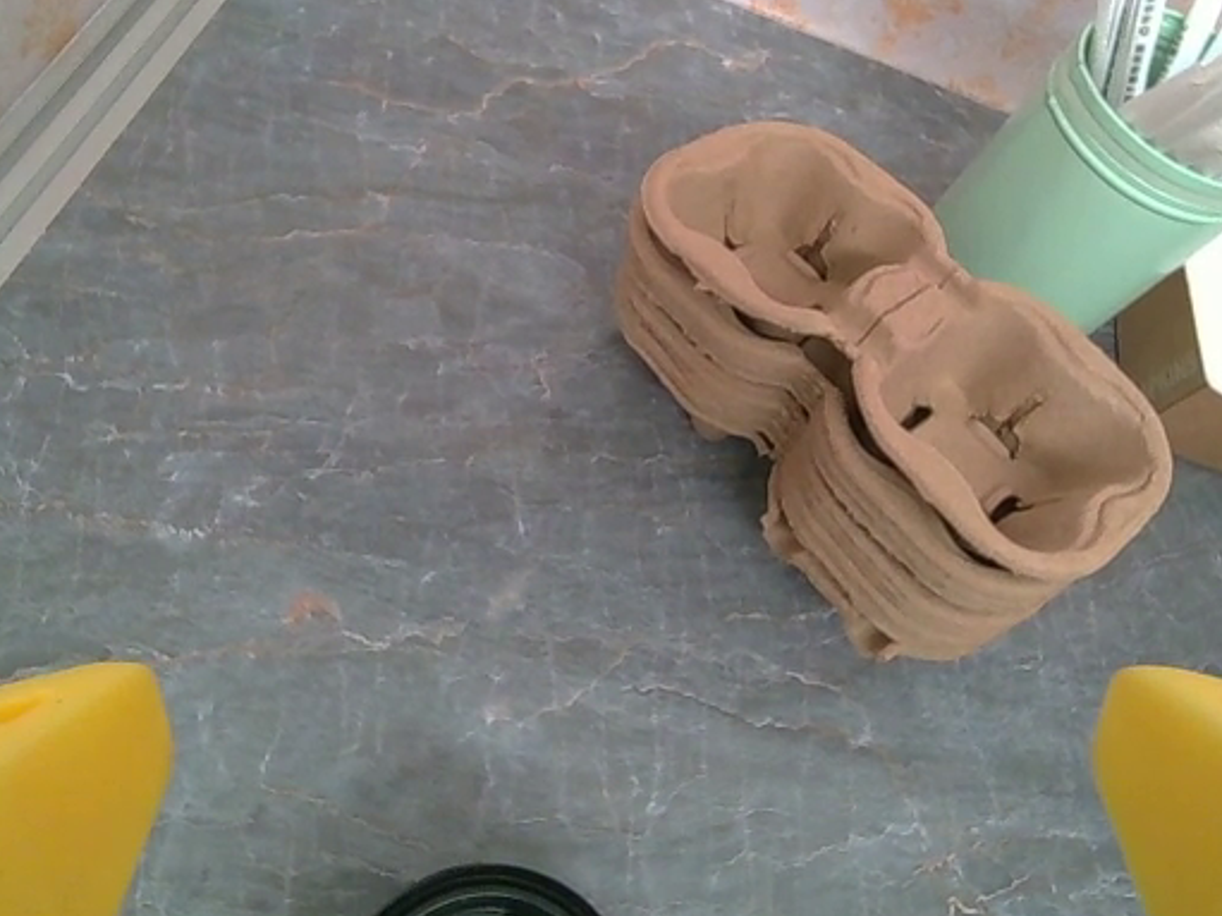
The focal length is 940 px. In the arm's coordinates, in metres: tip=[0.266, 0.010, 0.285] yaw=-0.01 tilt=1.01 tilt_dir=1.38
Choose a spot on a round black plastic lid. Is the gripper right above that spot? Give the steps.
Round black plastic lid: at (472, 898)
Spot straight below the gripper: (414, 852)
Error right in the image ~ 0.014 m
Error up in the image ~ -0.014 m
Image right, in the arm's axes = (cos(yaw), sin(yaw)) = (cos(-0.01), sin(-0.01)) = (1.000, -0.010)
Image up, in the arm's axes = (-sin(yaw), cos(yaw)) = (0.010, 1.000)
Move = error right * image right + error up * image up = 0.014 * (1.000, -0.010) + (-0.014) * (0.010, 1.000) = (0.014, -0.014) m
New position = tip + move = (0.266, 0.010) + (0.014, -0.014) = (0.280, -0.004) m
Length of the move = sqrt(0.014**2 + (-0.014)**2) = 0.01980 m
Lined up (within 0.02 m)? 0.01980 < 0.02, so yes
